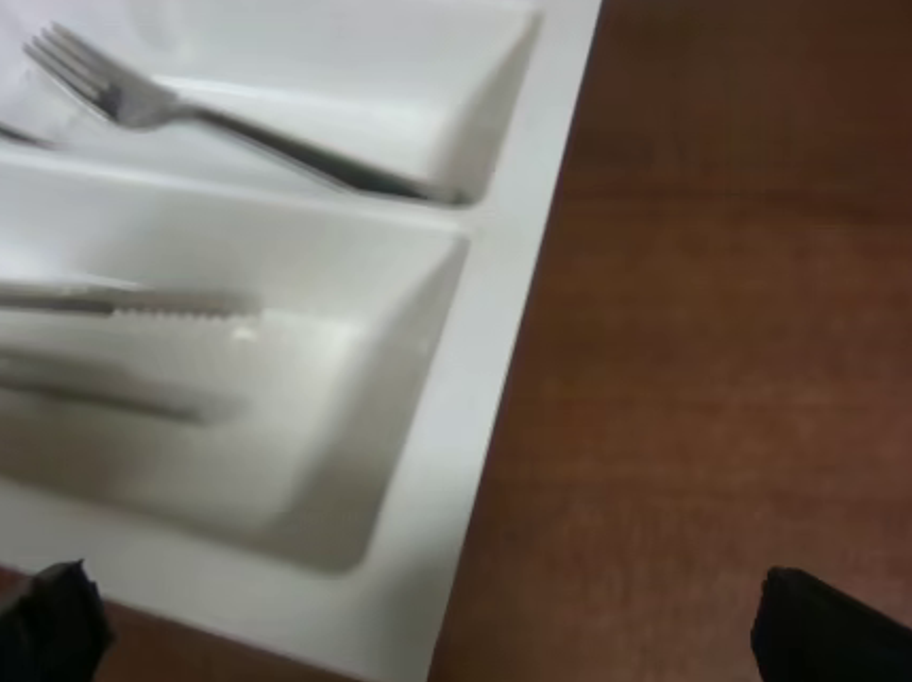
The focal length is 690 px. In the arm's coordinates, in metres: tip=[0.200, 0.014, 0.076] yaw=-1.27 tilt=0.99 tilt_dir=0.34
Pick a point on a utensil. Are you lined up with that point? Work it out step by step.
Utensil: at (141, 105)
Going straight down, the gripper lands at: (433, 644)
Gap right in the picture: about -0.124 m
Gap up in the picture: about 0.215 m
Picture right, in the arm's axes = (cos(yaw), sin(yaw)) = (cos(-1.27), sin(-1.27)) = (0.296, -0.955)
Picture up, in the arm's axes = (-sin(yaw), cos(yaw)) = (0.955, 0.296)
Move = gap right * picture right + gap up * picture up = -0.124 * (0.296, -0.955) + 0.215 * (0.955, 0.296) = (0.169, 0.182) m
Goal = tip + move = (0.200, 0.014) + (0.169, 0.182) = (0.369, 0.196) m
Length of the move = sqrt(0.169^2 + 0.182^2) = 0.248 m
Lined up (within 0.02 m)? 0.248 >= 0.02, so no
